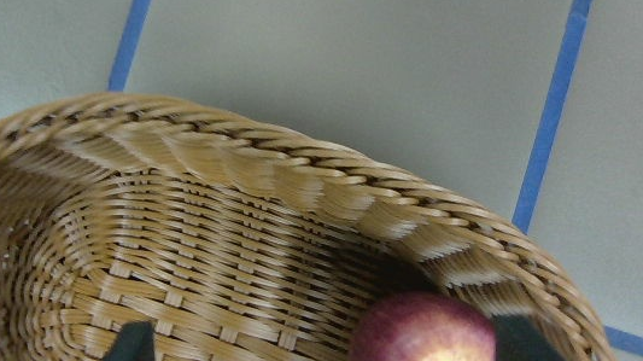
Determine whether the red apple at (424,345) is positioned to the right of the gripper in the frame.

Yes

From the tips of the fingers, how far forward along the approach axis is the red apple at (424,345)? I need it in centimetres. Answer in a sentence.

Depth-wise, along the approach, the red apple at (424,345) lies in front of the fingers by 8.1 centimetres.

